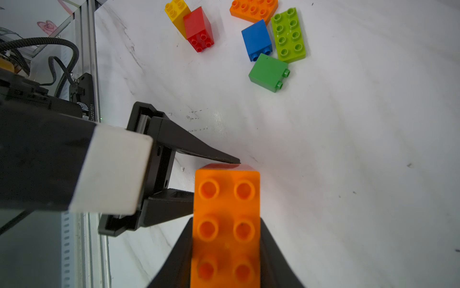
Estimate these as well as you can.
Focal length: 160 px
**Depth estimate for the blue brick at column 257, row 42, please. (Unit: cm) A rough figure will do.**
I'd say 21 centimeters.

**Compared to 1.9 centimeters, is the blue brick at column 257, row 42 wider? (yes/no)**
yes

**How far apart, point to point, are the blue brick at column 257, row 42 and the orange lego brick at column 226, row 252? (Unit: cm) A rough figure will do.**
Around 22 centimeters.

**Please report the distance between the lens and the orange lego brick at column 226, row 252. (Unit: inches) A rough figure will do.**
3 inches from the camera.

